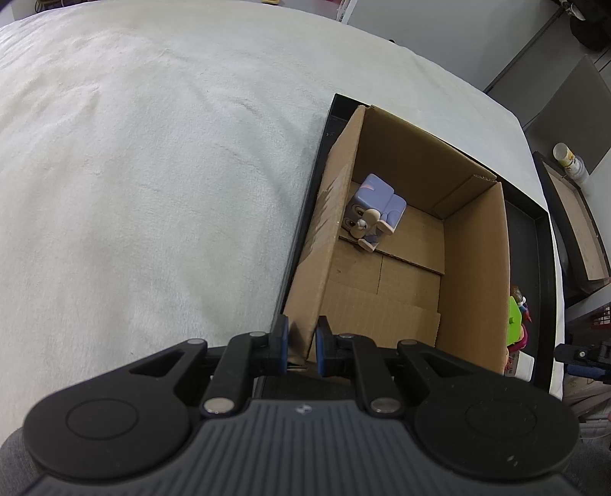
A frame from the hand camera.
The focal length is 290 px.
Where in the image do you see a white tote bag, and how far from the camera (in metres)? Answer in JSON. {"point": null, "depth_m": null}
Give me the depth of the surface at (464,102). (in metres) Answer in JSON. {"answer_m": 0.449}
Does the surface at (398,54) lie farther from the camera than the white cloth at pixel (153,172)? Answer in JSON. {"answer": true}
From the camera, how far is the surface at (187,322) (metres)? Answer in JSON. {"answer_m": 0.205}
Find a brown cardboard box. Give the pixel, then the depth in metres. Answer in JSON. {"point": [474, 267], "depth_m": 0.226}
